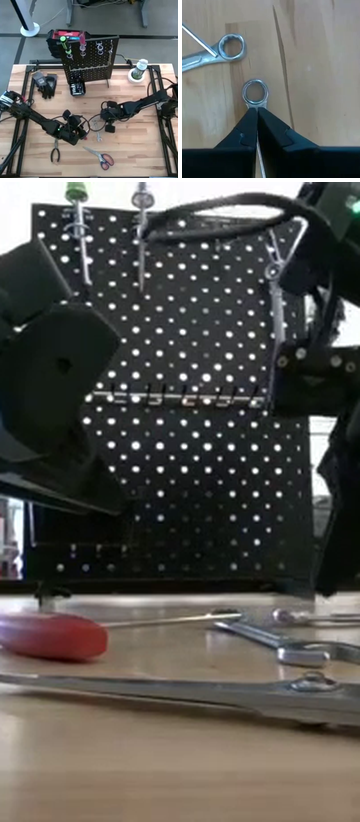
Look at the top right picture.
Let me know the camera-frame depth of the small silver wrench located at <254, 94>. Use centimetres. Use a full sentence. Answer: The small silver wrench located at <254, 94> lies at roughly 13.0 centimetres from the camera.
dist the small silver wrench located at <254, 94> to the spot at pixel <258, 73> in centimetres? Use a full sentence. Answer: distance from the small silver wrench located at <254, 94> to the spot at pixel <258, 73> is roughly 1.8 centimetres
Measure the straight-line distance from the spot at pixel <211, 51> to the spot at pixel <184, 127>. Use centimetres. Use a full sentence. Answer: The spot at pixel <211, 51> and the spot at pixel <184, 127> are 6.3 centimetres apart.
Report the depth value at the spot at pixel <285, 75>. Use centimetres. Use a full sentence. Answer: Along the camera's viewing axis, the spot at pixel <285, 75> is 13.7 centimetres out.
